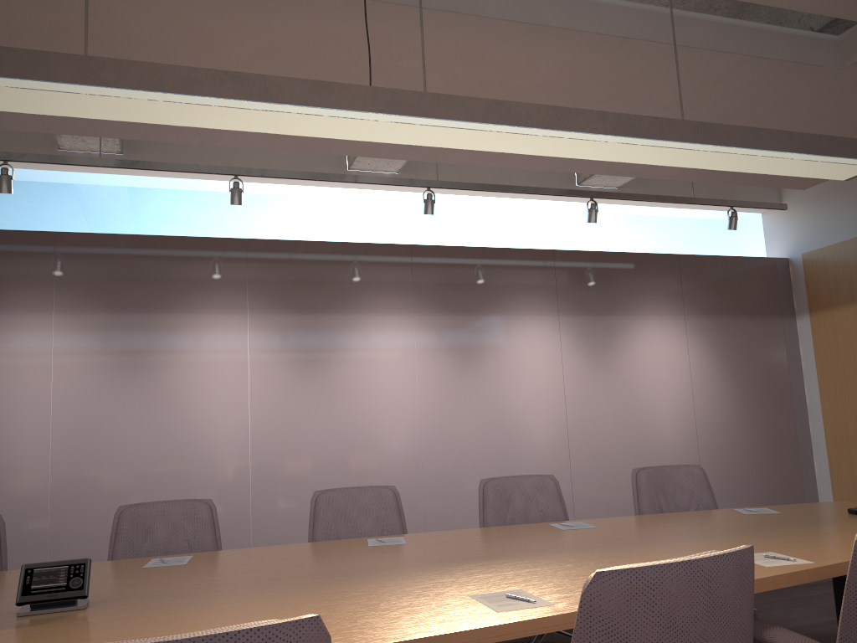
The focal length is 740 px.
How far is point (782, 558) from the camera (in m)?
2.47
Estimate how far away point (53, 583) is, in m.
2.23
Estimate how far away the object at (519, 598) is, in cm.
207.9
